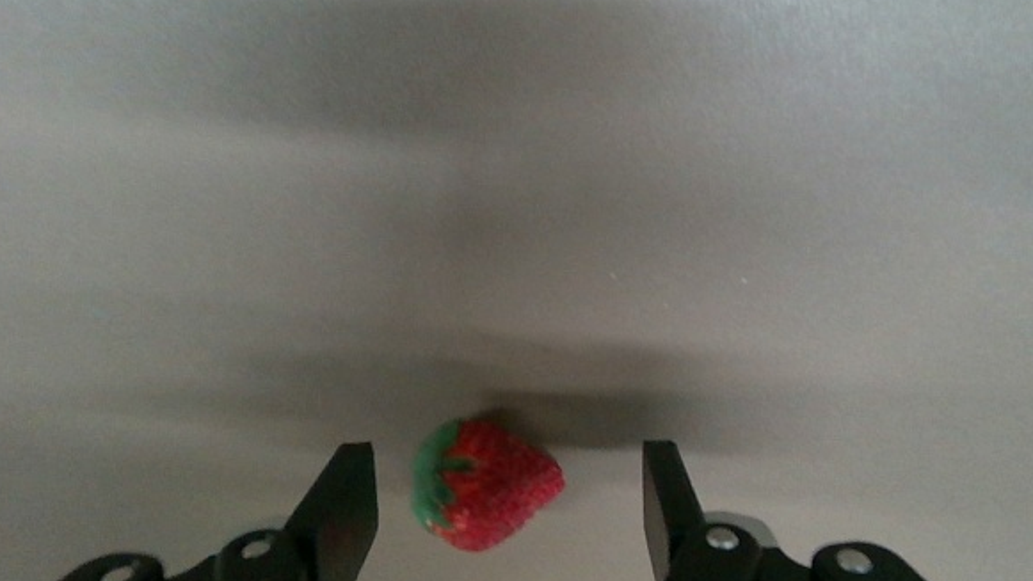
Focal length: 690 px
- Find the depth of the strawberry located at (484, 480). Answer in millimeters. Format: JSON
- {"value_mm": 170}
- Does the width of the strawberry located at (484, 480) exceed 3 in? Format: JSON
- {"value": false}
